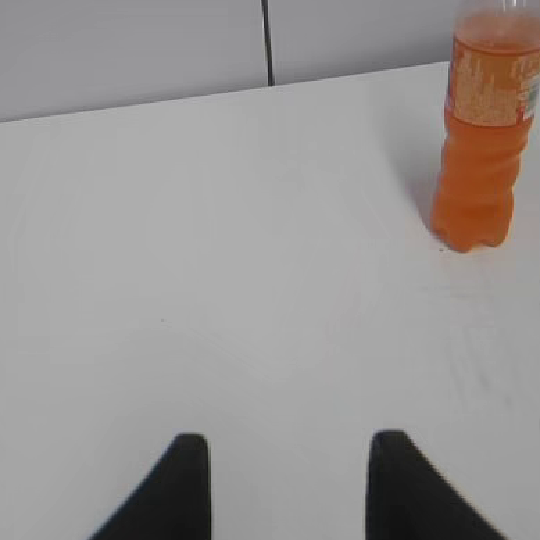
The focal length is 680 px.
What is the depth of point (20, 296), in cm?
55.1
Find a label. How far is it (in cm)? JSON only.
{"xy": [492, 86], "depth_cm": 45.3}
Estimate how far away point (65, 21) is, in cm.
67.1
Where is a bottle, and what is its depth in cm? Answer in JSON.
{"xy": [504, 17], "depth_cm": 43.3}
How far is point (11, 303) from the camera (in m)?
0.546
